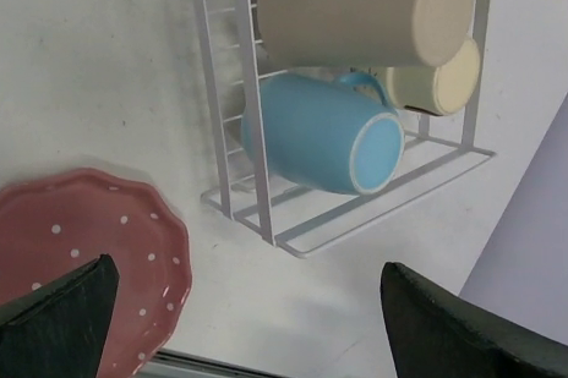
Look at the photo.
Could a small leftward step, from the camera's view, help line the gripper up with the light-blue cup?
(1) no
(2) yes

1

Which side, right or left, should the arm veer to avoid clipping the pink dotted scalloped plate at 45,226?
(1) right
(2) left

1

